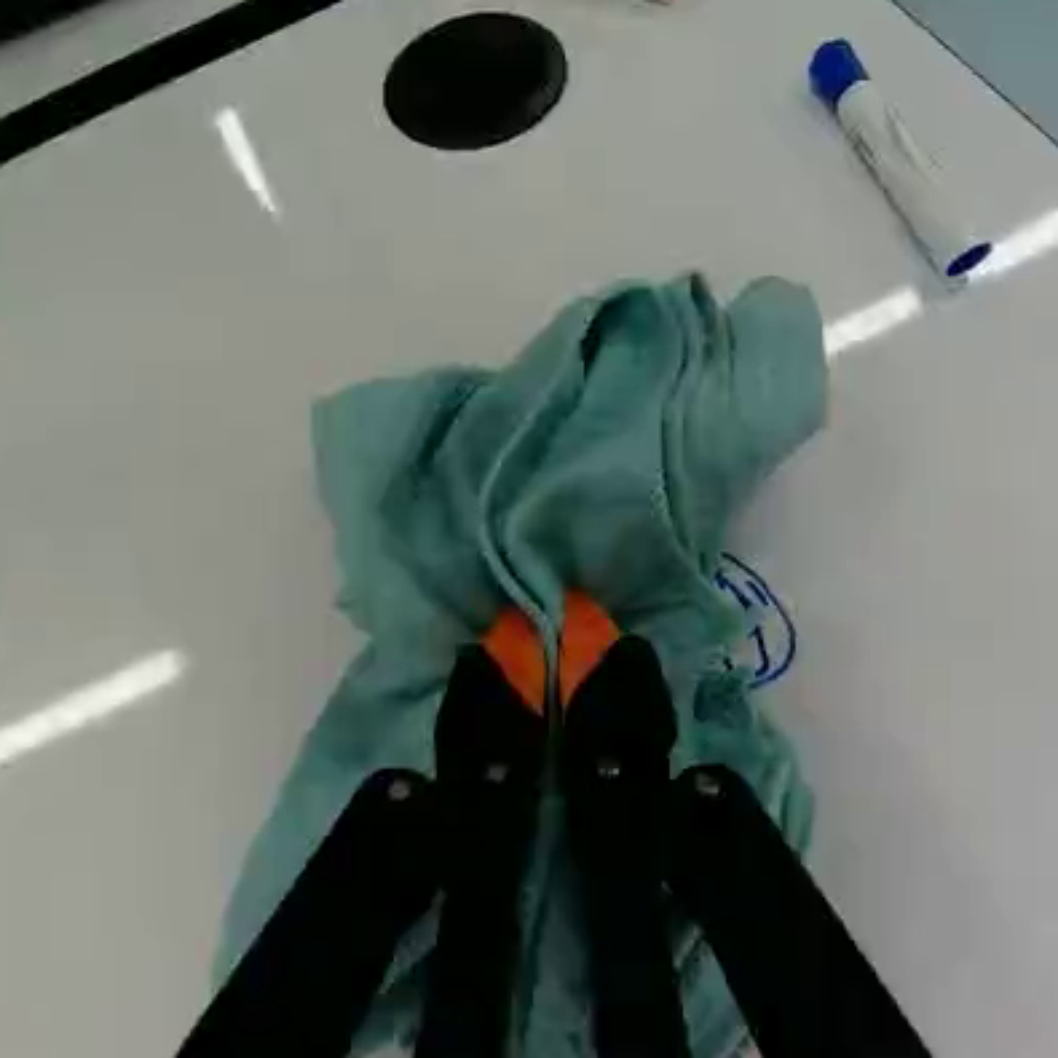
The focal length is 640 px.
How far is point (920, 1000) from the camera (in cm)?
17.6
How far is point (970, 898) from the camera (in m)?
0.183
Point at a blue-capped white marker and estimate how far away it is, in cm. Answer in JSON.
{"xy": [906, 170], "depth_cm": 25.4}
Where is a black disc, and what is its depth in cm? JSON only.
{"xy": [472, 81], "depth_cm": 30.7}
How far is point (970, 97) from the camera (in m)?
0.274
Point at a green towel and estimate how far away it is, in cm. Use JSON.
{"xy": [590, 464], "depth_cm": 14.4}
